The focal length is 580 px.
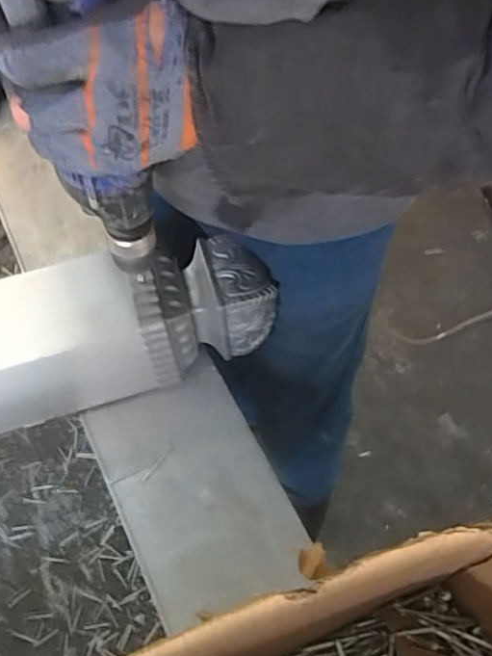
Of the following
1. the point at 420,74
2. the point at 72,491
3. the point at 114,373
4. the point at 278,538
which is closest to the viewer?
the point at 420,74

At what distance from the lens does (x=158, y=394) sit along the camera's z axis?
595mm

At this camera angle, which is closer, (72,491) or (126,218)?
(126,218)

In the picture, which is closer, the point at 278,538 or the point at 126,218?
the point at 126,218

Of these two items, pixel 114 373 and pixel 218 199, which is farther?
pixel 114 373

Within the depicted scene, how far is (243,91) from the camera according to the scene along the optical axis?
36.7cm

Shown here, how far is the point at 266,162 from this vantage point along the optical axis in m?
0.385

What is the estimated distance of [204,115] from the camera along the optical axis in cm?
38.5

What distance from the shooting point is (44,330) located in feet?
1.889

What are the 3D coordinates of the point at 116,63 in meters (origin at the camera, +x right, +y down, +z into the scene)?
(-0.069, -0.136, 0.343)

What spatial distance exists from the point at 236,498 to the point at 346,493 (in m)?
0.687

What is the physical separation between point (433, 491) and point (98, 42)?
3.591 ft

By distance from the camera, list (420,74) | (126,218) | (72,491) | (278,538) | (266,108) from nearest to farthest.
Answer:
1. (420,74)
2. (266,108)
3. (126,218)
4. (278,538)
5. (72,491)

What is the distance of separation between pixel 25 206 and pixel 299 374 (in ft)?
1.302

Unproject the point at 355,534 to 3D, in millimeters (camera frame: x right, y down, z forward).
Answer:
(220, 414, 1104)

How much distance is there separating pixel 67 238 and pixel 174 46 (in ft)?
1.335

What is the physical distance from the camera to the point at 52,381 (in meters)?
0.592

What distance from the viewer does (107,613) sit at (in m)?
1.046

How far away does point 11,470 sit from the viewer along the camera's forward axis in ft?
4.003

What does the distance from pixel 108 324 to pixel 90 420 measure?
0.105 m

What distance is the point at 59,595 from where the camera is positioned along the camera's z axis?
42.01 inches

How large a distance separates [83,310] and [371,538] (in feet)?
2.545

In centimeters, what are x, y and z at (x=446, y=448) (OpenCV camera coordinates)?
(41.8, 25.8, 118.7)
